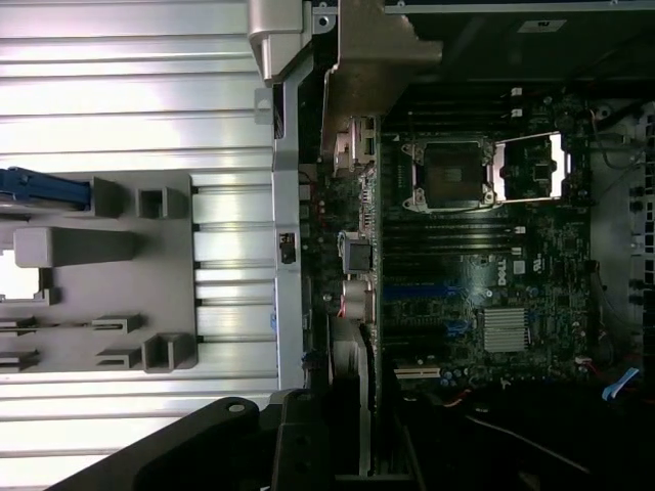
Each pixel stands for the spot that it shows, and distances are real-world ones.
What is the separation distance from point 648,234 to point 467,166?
0.206 metres

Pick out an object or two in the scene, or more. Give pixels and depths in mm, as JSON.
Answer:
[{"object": "socket", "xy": [450, 175], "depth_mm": 407}, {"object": "motherboard", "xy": [480, 265], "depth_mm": 411}, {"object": "gpu", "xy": [360, 399], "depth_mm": 119}]

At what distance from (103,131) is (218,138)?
0.123m

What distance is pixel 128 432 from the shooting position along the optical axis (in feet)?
1.426

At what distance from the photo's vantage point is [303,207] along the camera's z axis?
39.3cm

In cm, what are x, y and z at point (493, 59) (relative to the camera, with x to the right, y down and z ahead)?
(14.8, -16.9, 35.4)

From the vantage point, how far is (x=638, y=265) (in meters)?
0.426

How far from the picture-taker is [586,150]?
1.348 feet

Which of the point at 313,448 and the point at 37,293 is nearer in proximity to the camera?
the point at 313,448

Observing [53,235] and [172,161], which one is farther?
[172,161]

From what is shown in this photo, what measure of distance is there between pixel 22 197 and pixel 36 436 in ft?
0.959

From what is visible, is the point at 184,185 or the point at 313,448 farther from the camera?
the point at 184,185

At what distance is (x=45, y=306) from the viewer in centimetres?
41.9

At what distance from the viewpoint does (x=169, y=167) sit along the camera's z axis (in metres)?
0.425

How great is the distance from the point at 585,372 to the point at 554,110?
27.4 cm

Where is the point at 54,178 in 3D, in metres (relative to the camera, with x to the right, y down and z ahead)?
(-0.227, -0.060, 0.334)

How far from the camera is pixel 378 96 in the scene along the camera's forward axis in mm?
117

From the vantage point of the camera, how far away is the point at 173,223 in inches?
16.63
